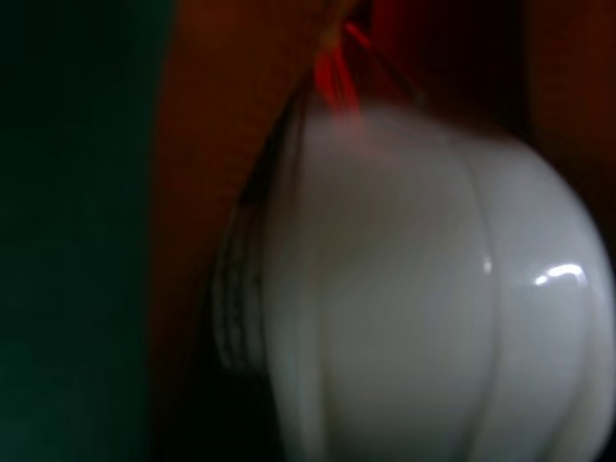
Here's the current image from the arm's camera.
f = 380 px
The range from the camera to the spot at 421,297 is 7.0 centimetres.
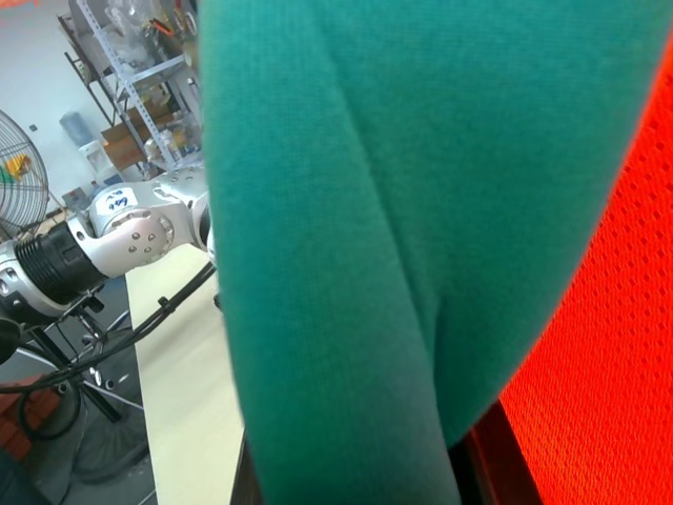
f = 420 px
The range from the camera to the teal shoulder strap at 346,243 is 5.0 centimetres.
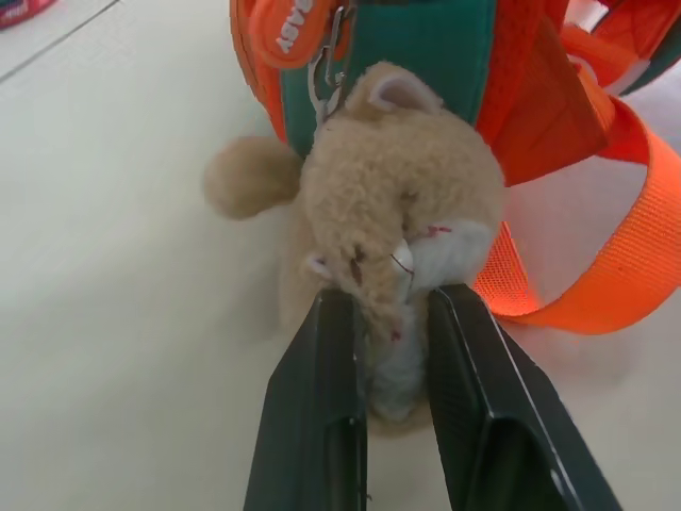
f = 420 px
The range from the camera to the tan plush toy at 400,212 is 8.1 centimetres.
